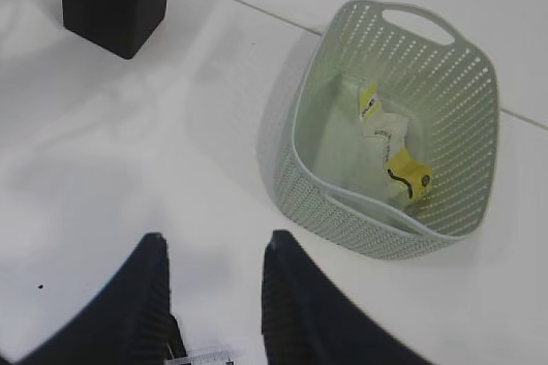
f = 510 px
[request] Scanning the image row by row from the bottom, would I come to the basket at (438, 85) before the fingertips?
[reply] No.
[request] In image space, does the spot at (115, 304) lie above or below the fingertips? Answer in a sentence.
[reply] The spot at (115, 304) appears below the fingertips in the shot.
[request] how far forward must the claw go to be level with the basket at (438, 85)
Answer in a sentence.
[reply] Along where the gripper points, the separation between its tips and the basket at (438, 85) is 36.4 centimeters.
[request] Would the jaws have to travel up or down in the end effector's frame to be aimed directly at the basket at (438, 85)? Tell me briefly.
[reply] It's down.
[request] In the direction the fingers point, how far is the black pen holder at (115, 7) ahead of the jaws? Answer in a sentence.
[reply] The forward offset of the black pen holder at (115, 7) from the gripper's fingertips along the gripper's axis is 34.4 centimeters.
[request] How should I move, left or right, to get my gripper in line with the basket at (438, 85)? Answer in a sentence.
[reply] Relative to my fingers, the basket at (438, 85) is on my right.
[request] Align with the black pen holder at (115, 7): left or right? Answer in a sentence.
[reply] The black pen holder at (115, 7) lies to the gripper's left.
